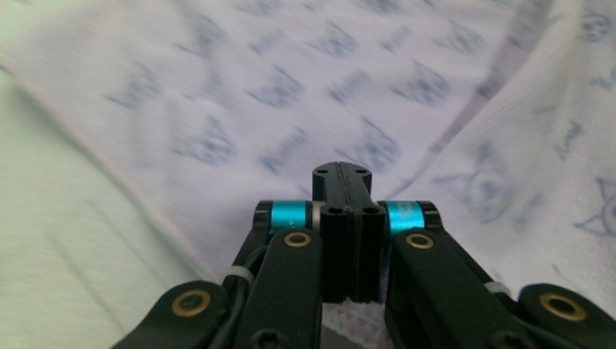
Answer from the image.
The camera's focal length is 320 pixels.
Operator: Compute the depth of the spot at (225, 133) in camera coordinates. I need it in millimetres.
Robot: 162 millimetres from the camera.
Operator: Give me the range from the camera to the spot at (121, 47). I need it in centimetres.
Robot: Roughly 19.3 centimetres from the viewpoint.
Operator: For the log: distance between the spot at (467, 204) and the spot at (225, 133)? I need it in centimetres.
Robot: 12.1 centimetres or so.
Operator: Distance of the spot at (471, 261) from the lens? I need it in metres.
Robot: It's 0.073 metres away.
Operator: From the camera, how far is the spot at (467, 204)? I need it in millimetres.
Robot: 143 millimetres or so.
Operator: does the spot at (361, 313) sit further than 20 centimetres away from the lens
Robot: no
